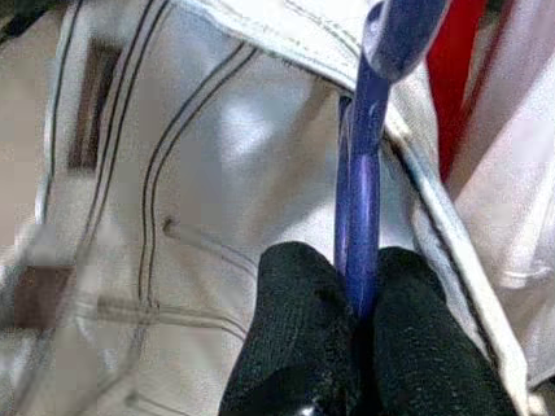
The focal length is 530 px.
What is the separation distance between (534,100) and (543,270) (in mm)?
127

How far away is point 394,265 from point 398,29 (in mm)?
37

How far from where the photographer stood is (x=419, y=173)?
10.0cm

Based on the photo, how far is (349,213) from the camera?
8.6 cm

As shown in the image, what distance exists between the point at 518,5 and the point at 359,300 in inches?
19.28

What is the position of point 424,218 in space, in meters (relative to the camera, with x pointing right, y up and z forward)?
(0.028, -0.002, 0.099)

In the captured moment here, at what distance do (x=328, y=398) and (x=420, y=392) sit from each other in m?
0.011

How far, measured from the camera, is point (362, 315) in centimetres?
7.8

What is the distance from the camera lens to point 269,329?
0.070 m

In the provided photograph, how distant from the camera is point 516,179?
367 mm

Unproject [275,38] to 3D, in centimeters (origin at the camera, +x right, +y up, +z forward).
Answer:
(0.0, 3.5, 10.9)

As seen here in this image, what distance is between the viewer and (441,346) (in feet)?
0.213

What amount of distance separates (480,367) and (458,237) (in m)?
0.037

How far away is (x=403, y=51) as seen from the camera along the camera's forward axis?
0.068 metres

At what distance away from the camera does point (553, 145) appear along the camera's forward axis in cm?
33.6

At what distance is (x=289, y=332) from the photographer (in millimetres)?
67

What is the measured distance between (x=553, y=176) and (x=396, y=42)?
1.058ft

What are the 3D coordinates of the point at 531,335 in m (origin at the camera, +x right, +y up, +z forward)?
(0.235, -0.118, 0.473)
